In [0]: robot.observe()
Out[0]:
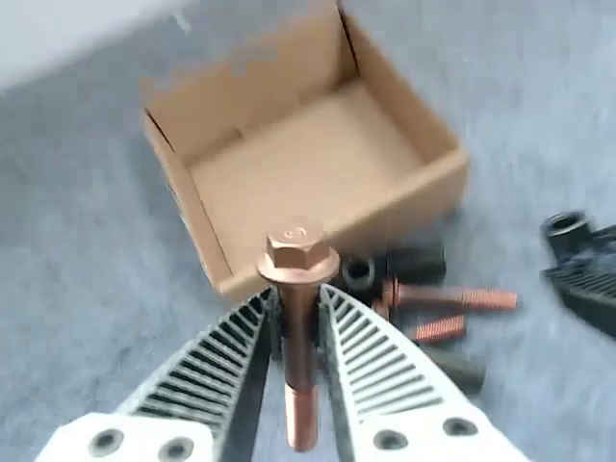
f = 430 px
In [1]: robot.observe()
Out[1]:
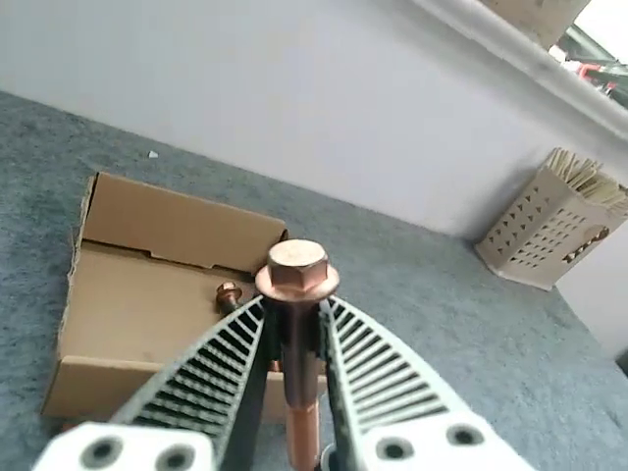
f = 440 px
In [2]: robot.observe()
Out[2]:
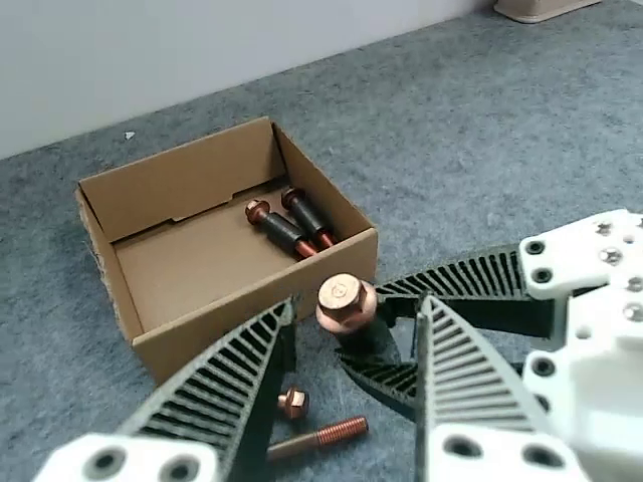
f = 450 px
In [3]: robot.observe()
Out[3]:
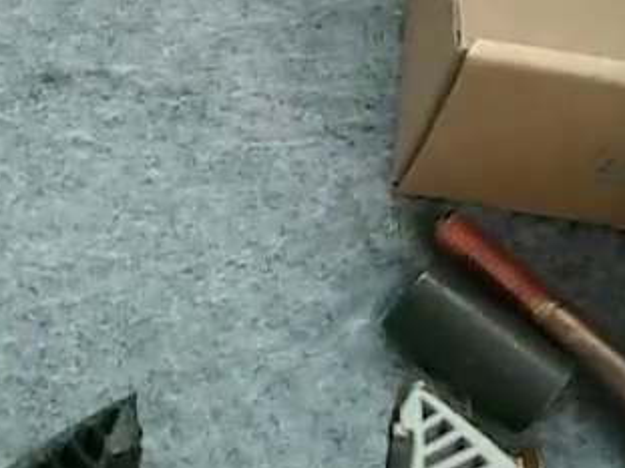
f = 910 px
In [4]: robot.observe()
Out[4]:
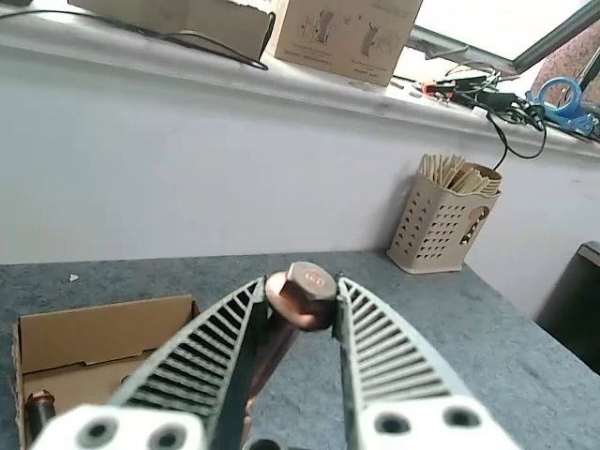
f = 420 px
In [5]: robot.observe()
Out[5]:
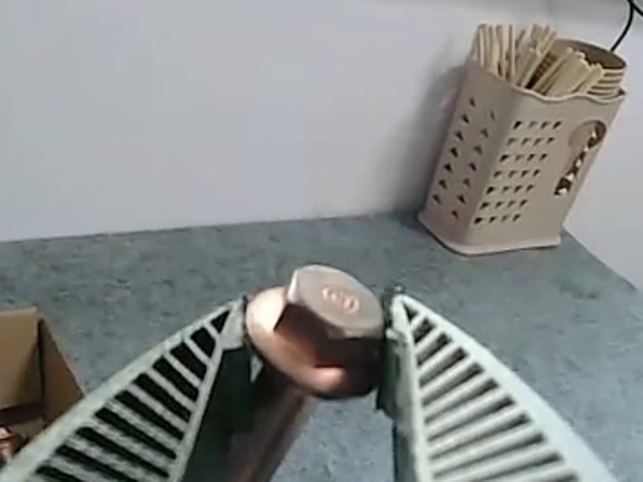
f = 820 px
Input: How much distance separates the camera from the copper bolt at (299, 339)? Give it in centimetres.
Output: 11.6
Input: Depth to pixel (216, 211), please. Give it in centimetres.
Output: 63.3
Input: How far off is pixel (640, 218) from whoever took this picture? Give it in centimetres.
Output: 94.1
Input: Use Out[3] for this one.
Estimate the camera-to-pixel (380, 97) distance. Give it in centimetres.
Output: 21.7
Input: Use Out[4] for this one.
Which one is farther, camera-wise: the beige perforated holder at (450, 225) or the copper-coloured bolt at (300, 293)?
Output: beige perforated holder
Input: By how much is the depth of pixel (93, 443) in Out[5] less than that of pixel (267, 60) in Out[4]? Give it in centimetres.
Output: 39.2
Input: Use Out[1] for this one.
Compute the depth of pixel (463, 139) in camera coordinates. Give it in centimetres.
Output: 56.3
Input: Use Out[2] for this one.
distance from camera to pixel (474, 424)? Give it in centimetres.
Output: 8.5
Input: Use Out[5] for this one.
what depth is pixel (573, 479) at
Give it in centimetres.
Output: 8.8
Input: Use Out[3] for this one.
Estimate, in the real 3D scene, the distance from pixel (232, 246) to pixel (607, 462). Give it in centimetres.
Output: 8.7
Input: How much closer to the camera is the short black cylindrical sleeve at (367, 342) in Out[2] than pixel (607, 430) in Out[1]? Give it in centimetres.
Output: 33.3
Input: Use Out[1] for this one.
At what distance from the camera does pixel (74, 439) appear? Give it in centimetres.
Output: 7.2
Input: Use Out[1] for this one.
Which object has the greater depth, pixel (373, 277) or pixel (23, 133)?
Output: pixel (373, 277)
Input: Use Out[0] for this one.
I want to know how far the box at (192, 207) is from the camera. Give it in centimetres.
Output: 28.2
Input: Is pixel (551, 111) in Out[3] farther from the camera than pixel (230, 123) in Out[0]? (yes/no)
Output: no
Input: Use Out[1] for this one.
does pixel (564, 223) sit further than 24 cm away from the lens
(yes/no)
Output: yes
